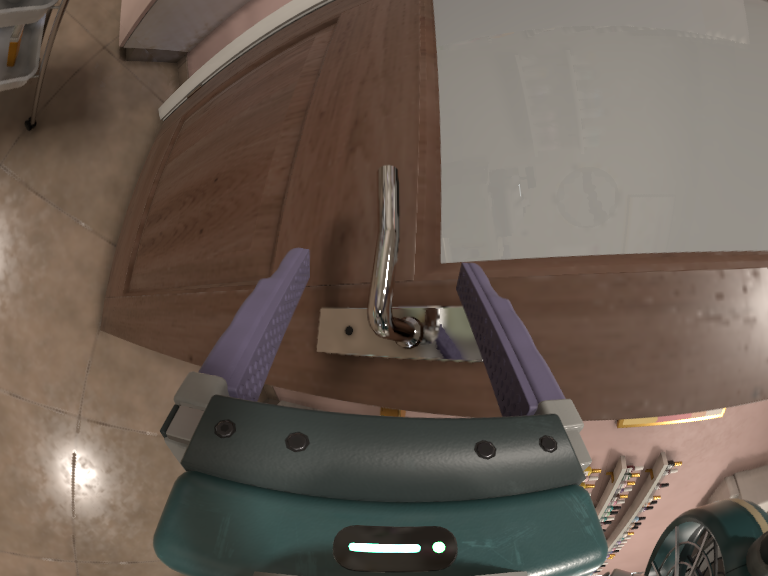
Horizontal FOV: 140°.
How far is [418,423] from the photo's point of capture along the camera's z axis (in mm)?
60

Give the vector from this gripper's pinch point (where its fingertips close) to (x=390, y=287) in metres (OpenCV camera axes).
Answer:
(0.004, 0.010, 0.027)

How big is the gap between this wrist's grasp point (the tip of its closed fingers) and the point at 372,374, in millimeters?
118

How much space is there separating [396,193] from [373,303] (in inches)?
3.16

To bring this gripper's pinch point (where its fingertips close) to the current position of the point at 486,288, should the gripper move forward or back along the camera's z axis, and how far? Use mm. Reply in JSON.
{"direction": "back", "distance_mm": 29}

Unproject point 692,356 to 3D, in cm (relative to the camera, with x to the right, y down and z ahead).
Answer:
(21.8, 4.8, 14.1)

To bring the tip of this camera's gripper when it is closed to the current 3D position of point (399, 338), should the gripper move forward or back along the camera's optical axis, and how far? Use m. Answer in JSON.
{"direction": "forward", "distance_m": 0.047}

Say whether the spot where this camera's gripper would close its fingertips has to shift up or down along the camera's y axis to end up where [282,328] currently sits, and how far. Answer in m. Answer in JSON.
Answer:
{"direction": "down", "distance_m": 0.026}

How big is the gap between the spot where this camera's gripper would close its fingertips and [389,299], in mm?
32

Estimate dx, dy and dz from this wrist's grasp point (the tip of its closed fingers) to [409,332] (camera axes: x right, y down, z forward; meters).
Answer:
(0.018, 0.042, 0.055)

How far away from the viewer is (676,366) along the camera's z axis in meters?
0.15

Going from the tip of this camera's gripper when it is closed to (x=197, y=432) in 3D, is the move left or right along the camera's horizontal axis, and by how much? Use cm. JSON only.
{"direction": "left", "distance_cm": 3.8}

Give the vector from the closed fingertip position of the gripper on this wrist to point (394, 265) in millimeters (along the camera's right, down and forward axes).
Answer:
(6, -4, 31)

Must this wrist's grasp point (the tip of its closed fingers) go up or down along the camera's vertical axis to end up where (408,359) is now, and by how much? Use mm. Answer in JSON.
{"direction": "down", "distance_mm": 66}

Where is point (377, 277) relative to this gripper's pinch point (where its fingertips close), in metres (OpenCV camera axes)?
(-0.005, 0.004, 0.027)

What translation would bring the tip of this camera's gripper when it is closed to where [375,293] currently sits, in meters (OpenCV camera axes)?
(-0.006, 0.014, 0.025)

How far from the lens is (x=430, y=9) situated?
359mm

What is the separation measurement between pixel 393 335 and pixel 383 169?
0.12 m

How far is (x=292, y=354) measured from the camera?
0.30 metres
